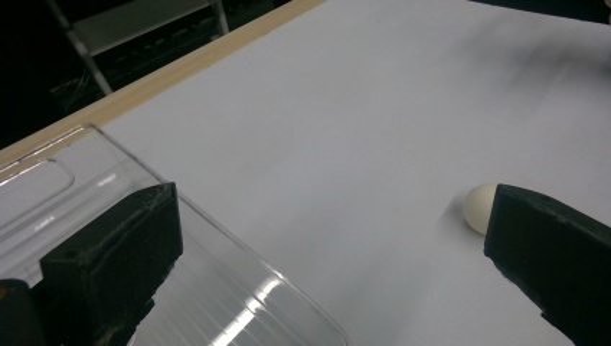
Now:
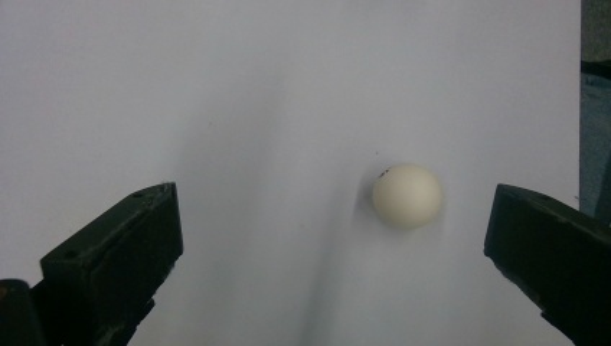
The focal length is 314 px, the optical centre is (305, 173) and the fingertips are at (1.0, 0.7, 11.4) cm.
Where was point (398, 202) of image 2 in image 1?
[483, 211]
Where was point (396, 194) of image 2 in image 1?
[481, 204]
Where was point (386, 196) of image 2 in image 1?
[474, 208]
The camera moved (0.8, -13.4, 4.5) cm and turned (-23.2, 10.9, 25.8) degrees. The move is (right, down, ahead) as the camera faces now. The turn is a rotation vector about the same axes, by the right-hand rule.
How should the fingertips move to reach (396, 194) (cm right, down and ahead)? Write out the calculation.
Match in image 1: (481, 204)
Lens distortion: small
With the camera's turn undone = (481, 204) rotated by (23.2, -10.9, -25.8) degrees = (390, 11)
Parallax in y = 11 - 194 = -183 px
Pixels from centre = 11 - 173 = -162 px
Depth = (focal length * move down - pixels from centre * move ahead) / parallax = (314 * (-13.4) - (-162) * 4.5) / (-183) = (-4207.6 - (-729)) / (-183) = -3478.6 / (-183) = 19.0 cm
Right of the camera = (x - centre x) * depth / focal length = (396 - 305) * 19.0 / 314 = 5.5 cm
Down from the camera = (y - centre y) * depth / focal length = (194 - 173) * 19.0 / 314 = 1.3 cm
Offset = (right, down, depth) - fingertips = (5.5, 1.3, 19.0) - (1.0, 0.7, 11.4) = (4.5, 0.6, 7.6) cm
Between the fingers? no
